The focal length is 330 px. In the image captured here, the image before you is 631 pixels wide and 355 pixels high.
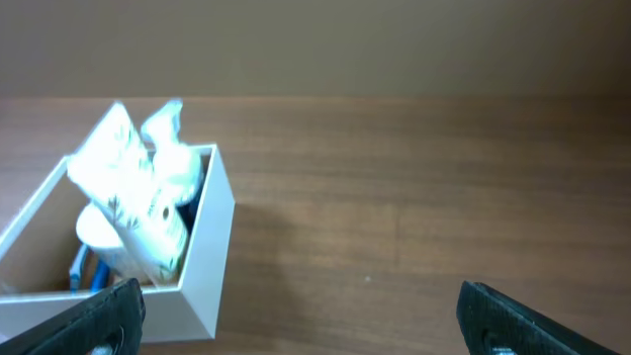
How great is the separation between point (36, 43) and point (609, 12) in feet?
3.27

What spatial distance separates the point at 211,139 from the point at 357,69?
0.955 ft

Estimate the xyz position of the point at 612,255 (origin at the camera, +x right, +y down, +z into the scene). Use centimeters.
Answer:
(33.3, 8.7, 37.2)

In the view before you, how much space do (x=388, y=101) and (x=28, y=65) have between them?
0.74 meters

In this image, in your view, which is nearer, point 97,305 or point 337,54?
point 97,305

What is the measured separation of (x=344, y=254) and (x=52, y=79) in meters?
0.72

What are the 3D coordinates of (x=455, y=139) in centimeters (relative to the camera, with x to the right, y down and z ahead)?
(22.8, -6.3, 53.7)

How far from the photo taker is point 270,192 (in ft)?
1.53

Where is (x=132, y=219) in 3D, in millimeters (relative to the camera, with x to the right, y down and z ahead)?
(-133, 31, 236)

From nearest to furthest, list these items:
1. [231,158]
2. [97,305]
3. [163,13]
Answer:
[97,305]
[231,158]
[163,13]

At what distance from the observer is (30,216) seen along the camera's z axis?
32.6 cm

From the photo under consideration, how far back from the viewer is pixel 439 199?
443 millimetres

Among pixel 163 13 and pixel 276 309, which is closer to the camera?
pixel 276 309

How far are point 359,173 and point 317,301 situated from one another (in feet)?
0.68

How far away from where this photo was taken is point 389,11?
52.8 centimetres

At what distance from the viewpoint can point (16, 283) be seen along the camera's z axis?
0.31 metres

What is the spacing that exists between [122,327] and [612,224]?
52.1 centimetres

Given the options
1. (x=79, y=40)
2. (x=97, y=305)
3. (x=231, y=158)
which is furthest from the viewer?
(x=79, y=40)

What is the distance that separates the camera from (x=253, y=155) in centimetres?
53.0

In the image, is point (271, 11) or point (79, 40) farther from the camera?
point (79, 40)

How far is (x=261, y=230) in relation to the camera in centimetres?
41.8

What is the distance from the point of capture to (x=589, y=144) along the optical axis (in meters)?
0.51

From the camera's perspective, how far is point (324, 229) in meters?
0.41
